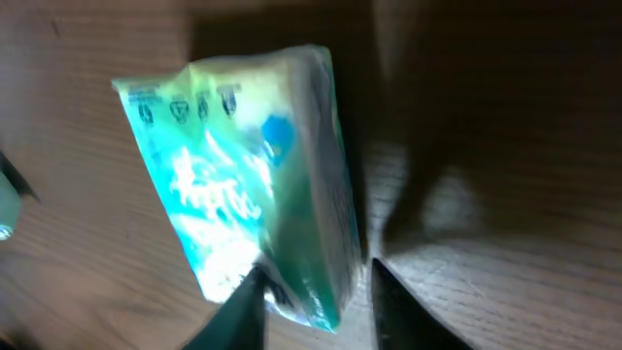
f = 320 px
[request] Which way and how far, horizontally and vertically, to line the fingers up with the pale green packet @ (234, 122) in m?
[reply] 0.016 meters left; 0.053 meters up.
